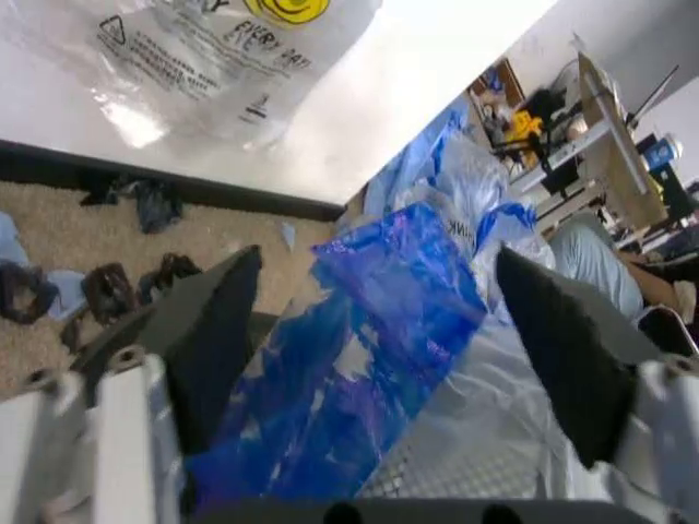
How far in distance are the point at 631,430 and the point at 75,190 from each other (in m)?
0.592

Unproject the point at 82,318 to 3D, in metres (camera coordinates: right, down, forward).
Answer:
(-0.326, 0.046, 0.434)

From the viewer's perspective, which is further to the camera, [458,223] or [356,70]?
[458,223]

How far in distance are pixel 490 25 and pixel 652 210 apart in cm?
145.6

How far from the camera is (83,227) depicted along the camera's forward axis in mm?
470

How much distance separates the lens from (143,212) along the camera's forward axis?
531 mm

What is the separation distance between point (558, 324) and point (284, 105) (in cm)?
43.8

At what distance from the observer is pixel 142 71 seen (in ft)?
1.026

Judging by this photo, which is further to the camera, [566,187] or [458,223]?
[566,187]

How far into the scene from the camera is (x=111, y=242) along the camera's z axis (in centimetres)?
49.3

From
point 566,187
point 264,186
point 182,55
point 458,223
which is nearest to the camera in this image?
point 182,55

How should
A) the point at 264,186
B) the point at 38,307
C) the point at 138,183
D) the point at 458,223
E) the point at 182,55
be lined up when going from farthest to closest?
the point at 458,223, the point at 264,186, the point at 138,183, the point at 38,307, the point at 182,55

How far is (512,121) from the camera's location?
4194 millimetres

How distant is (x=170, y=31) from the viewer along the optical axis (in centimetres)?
30.1

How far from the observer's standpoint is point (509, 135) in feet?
13.410

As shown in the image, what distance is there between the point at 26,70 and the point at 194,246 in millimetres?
281

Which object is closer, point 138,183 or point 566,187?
point 138,183

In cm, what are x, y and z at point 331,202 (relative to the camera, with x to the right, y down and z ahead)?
(-3.8, -12.0, 87.7)

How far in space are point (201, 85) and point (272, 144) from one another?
0.166 metres

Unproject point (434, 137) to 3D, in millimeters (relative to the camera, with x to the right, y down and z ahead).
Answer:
(260, -292, 1058)

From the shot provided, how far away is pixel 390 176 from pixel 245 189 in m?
0.544

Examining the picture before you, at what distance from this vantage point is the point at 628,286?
161.4 centimetres

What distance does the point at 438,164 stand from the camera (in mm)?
1151
